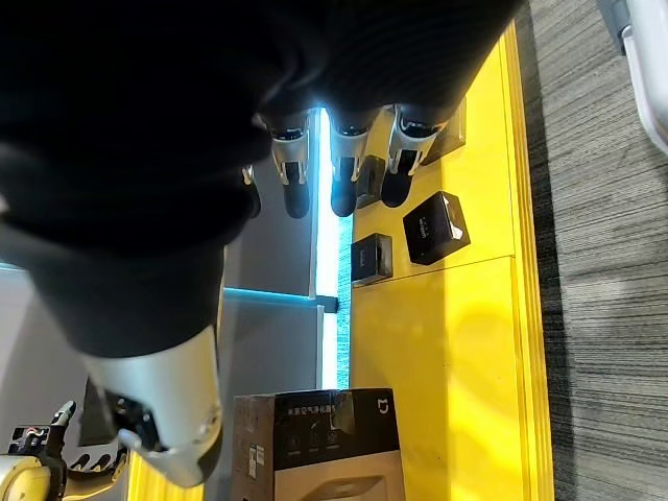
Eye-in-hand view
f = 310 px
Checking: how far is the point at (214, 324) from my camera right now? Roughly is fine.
Somewhere near 8 cm.

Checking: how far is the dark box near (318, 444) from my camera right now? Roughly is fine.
Somewhere near 53 cm.

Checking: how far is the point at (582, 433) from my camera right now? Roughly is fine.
Somewhere near 53 cm.

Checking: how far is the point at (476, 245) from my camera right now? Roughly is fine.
Somewhere near 53 cm.

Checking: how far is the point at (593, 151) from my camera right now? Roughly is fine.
Somewhere near 58 cm.

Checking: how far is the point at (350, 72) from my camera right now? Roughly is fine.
Somewhere near 7 cm.

